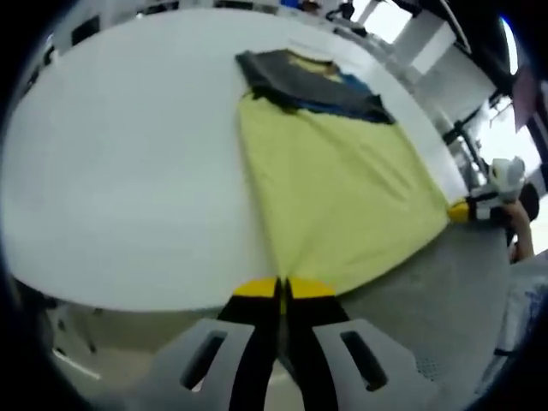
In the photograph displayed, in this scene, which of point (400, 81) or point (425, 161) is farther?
point (400, 81)

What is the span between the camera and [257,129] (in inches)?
7.14

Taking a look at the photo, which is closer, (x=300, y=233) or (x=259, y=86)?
(x=300, y=233)

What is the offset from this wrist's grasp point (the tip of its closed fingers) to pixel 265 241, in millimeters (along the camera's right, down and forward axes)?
(-10, -17, 26)

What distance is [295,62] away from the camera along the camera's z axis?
1.027 feet

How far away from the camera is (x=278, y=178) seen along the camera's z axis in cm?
16.2

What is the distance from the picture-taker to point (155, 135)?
0.509 feet

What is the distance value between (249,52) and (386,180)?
32.6cm

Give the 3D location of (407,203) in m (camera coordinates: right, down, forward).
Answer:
(0.182, 0.004, 0.217)

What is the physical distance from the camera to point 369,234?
16.7cm

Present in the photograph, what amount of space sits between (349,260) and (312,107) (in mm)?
216

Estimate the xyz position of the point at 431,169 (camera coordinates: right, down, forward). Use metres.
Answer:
(0.399, -0.083, 0.353)

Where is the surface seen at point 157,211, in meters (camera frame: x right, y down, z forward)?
(-0.106, 0.009, 0.131)

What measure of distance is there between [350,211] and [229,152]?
13.5cm

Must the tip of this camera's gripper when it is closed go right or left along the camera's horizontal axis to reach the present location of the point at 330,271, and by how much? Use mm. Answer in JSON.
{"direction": "right", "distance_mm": 43}

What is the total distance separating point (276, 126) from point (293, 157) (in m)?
0.047

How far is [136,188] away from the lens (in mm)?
130

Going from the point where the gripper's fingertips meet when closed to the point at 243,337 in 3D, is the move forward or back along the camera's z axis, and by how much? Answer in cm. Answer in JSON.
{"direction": "back", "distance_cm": 7.1}

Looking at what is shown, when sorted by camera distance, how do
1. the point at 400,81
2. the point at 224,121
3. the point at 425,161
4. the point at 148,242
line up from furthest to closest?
1. the point at 400,81
2. the point at 425,161
3. the point at 224,121
4. the point at 148,242

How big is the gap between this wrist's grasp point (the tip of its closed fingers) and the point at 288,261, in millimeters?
12

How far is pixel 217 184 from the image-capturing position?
0.521 feet

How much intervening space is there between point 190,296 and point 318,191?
0.483 feet

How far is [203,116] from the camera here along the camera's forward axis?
184mm

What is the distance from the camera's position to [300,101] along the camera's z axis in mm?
240

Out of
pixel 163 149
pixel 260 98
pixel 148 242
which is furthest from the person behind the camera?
pixel 260 98

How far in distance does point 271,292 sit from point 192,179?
120mm

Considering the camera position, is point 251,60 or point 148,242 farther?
point 251,60
